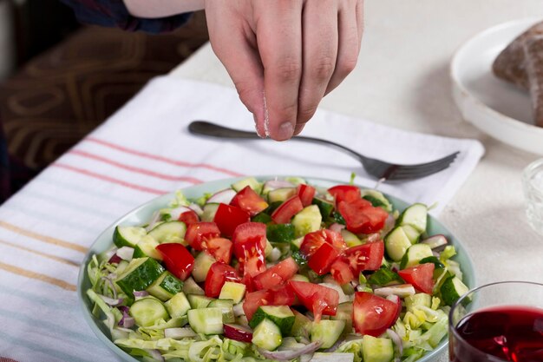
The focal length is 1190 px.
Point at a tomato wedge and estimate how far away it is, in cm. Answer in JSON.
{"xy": [250, 247], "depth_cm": 71.7}
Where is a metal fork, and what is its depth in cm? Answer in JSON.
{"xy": [368, 162], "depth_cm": 90.3}
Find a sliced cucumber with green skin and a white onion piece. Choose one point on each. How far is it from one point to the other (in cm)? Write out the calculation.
Sliced cucumber with green skin: pixel (139, 274), depth ≈ 69.6 cm
White onion piece: pixel (179, 332), depth ≈ 66.9 cm
Difference across the image ≈ 4.0 cm
Depth difference = 69.6 − 66.9 = 2.7 cm
Straight-line distance = √(difference across the image² + depth difference²) = √(4.0² + 2.7²) = 4.8 cm
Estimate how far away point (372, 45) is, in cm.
113.9
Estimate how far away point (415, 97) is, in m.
1.027
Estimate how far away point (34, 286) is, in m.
0.778
